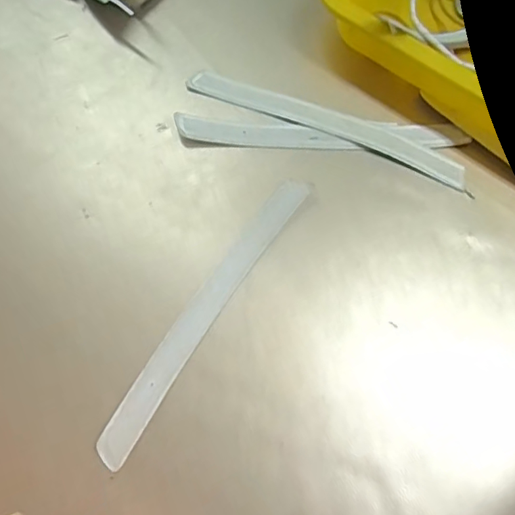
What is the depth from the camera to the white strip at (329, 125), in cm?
32.7
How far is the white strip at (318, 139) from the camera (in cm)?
32.0
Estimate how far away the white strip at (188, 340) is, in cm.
28.3
